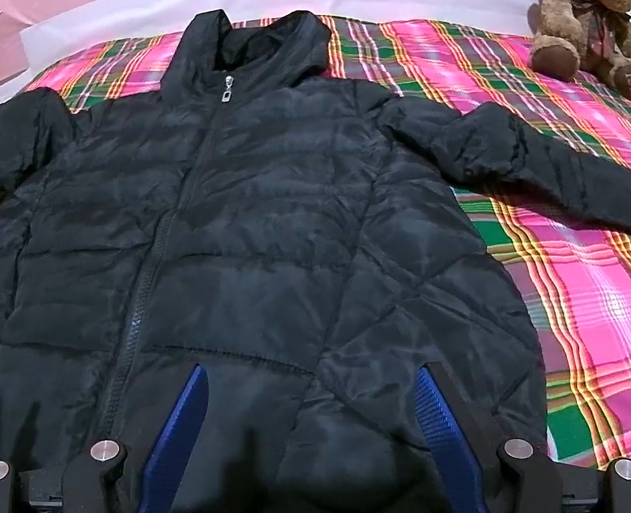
**Distance of the spot at [25, 244] from the lens? Answer in millimeters.**
284 millimeters

**Of the spot at [403, 128] and the spot at [162, 233], which sits deeper in the scene?**
the spot at [403, 128]

**What's the camera depth reading for the spot at [122, 493]? Answer in millimeters.**
61 millimeters

**Estimate the camera's range to the spot at [394, 426]. Answer in millimeters.**
187 millimeters

**How far do you reckon the spot at [162, 233] is from the spot at [286, 294]? Answer in millimeters.**
113 millimeters

**am i right that the spot at [286, 294] is further from camera than the spot at [252, 26]
(yes/no)**
no

**Tell me the distance between the spot at [403, 128] and the spot at [252, 26]. Answer in millimeters.**
621 millimeters

